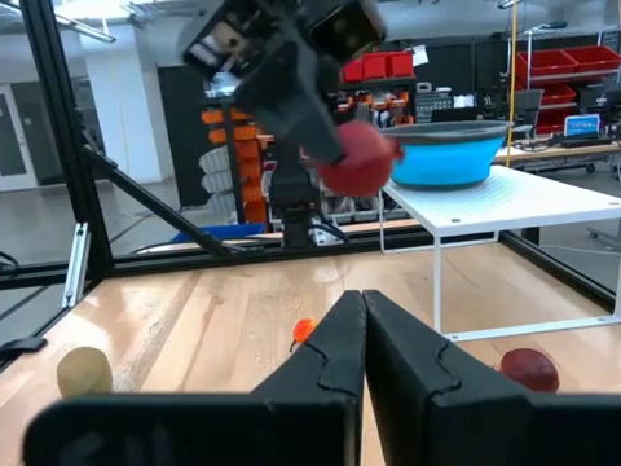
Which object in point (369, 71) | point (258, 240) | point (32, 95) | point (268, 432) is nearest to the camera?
point (268, 432)

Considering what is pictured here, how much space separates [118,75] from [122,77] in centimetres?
4.4

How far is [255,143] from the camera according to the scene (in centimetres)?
261.5

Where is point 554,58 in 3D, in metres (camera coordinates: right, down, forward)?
(2.477, -1.768, 4.181)

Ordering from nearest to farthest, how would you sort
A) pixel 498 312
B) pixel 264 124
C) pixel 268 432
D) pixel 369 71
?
pixel 268 432, pixel 264 124, pixel 498 312, pixel 369 71

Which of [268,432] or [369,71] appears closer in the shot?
[268,432]

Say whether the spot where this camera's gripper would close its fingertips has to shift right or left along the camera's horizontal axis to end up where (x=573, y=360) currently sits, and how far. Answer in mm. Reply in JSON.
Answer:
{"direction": "right", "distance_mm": 248}

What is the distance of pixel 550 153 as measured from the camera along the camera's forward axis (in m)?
2.176

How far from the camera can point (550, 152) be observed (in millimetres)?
2197

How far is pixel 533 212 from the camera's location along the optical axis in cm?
43.3

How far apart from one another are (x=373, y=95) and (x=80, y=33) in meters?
4.123

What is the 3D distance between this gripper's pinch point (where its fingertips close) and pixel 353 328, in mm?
28

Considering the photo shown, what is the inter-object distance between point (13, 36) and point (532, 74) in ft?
17.966

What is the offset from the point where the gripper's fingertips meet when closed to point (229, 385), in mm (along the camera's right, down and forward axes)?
(-95, 135, 317)

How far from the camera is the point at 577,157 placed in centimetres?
219.5

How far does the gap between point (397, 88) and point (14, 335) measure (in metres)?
2.533

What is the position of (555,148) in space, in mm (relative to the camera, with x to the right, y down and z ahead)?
(1359, -470, 2283)

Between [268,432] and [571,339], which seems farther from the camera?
[571,339]

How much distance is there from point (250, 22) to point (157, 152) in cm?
525.0

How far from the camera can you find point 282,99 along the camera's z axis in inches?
10.18

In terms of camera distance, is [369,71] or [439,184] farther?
[369,71]

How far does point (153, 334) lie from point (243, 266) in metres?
0.239

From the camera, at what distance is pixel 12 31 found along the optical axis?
4.546 metres

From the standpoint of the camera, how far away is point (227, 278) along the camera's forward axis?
706mm

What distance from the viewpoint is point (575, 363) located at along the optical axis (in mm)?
402

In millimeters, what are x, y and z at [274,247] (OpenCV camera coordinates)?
(-66, 28, 779)

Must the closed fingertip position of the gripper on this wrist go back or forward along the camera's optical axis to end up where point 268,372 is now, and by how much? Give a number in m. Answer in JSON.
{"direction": "forward", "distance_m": 0.332}
